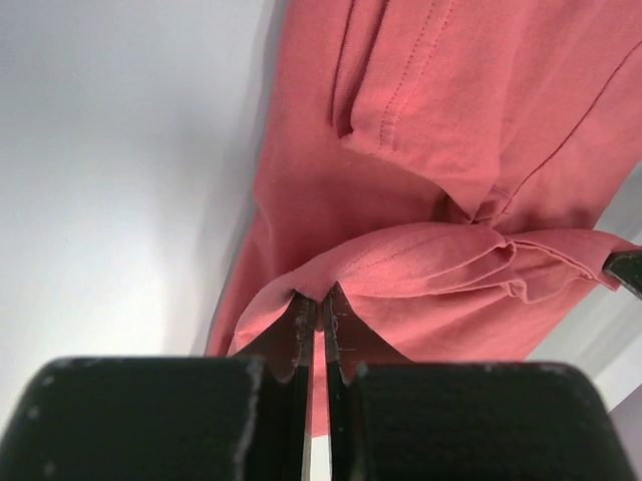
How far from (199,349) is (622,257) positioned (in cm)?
26.3

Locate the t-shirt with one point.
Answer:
[421, 150]

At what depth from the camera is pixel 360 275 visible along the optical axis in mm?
155

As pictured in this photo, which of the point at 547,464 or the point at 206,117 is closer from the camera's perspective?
the point at 547,464

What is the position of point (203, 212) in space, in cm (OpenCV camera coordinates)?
(-4.9, -1.1, 16.2)

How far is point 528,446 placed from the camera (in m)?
0.030

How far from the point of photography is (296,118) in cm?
14.8

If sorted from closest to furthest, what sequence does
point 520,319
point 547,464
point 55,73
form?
point 547,464, point 55,73, point 520,319

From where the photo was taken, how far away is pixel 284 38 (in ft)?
0.432

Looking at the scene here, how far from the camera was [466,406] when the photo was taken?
3.2 cm

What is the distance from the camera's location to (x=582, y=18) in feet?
0.534

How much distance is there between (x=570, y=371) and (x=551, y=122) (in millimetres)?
205

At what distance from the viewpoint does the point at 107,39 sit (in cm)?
11.8

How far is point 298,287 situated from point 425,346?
15.3cm

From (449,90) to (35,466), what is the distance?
0.545ft

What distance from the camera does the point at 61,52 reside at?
116mm

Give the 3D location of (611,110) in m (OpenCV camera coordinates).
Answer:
(0.158, -0.070, 0.212)

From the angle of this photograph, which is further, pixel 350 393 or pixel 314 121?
pixel 314 121
